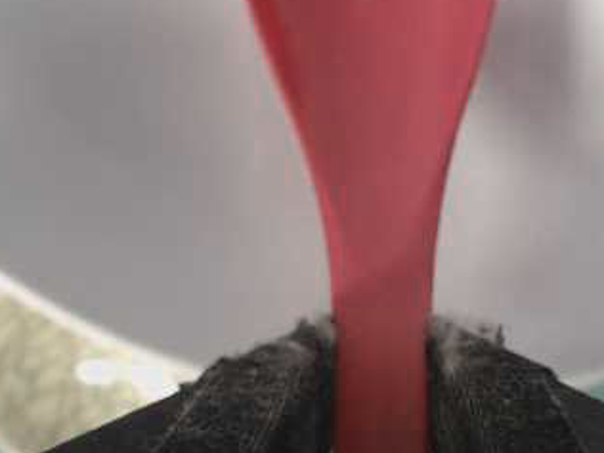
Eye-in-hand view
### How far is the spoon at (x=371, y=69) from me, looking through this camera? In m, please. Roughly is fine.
0.17 m.

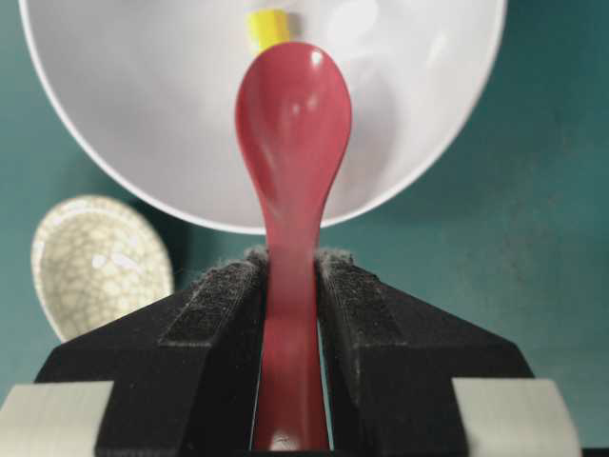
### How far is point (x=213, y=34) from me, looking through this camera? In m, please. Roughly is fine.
0.24 m.

